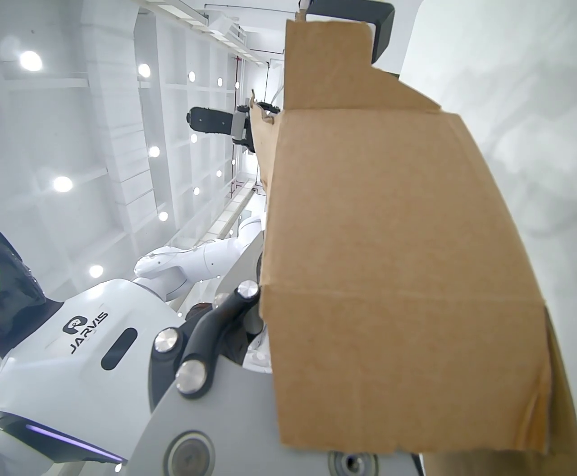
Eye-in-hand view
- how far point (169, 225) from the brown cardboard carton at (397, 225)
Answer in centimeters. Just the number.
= 567.9
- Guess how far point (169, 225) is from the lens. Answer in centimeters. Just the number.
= 501.5
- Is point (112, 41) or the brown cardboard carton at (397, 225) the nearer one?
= brown cardboard carton at (397, 225)
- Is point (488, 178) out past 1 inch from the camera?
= Yes.
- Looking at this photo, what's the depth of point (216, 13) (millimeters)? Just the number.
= 3882
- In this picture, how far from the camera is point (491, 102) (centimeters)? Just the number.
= 22.4
